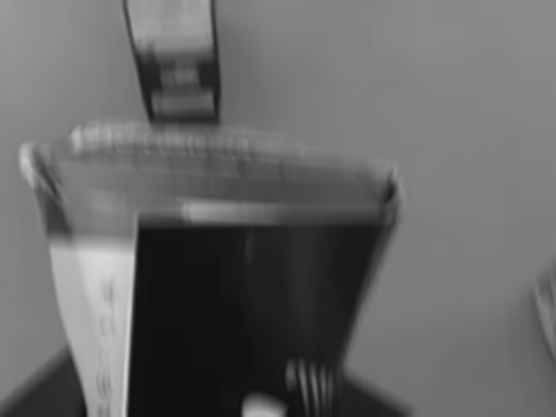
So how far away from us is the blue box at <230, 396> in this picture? 0.07 meters
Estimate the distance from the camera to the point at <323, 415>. 0.07 meters
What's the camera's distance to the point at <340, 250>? 0.07 meters
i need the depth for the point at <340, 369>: 0.07 meters
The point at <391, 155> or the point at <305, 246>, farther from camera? the point at <391, 155>
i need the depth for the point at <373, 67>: 0.43 meters
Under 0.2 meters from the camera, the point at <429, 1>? no
